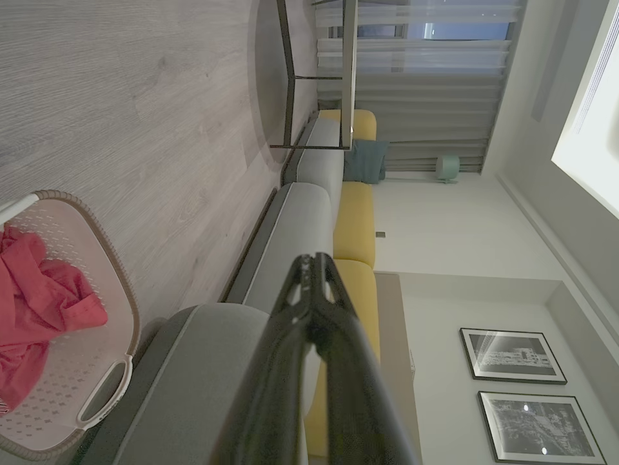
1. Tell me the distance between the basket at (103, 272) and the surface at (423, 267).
Approximately 263.4 centimeters
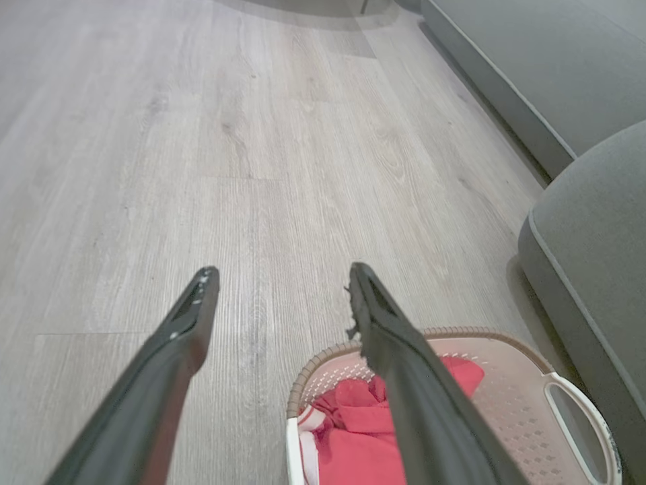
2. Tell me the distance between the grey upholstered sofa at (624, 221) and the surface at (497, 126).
Approximately 64.3 centimeters
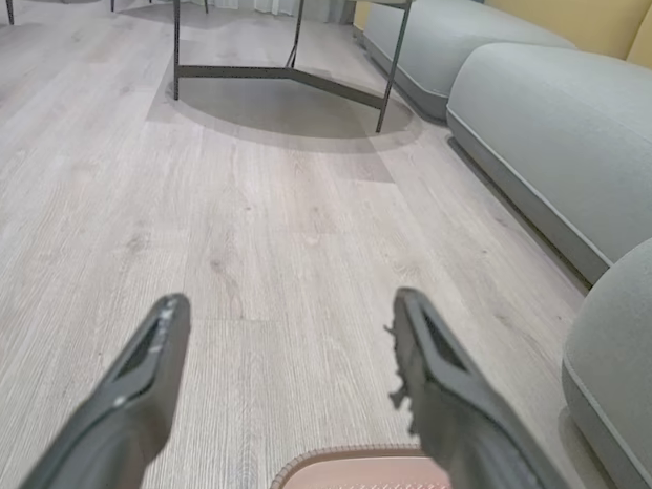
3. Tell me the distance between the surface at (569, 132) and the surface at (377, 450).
Approximately 93.6 centimeters
